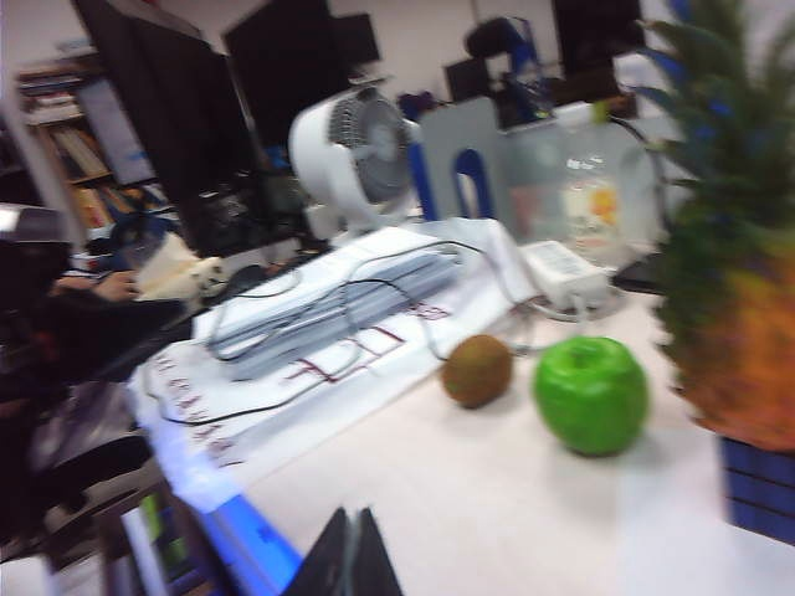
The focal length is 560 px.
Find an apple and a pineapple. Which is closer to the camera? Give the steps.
Apple: at (591, 394), depth ≈ 36.7 cm
Pineapple: at (727, 276), depth ≈ 24.5 cm
Comparison: 24.5 < 36.7
Closer to the camera: pineapple
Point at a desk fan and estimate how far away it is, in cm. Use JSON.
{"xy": [352, 139], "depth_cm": 95.8}
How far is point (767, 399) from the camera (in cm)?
25.2
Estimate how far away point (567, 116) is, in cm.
67.2
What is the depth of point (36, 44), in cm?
317.0
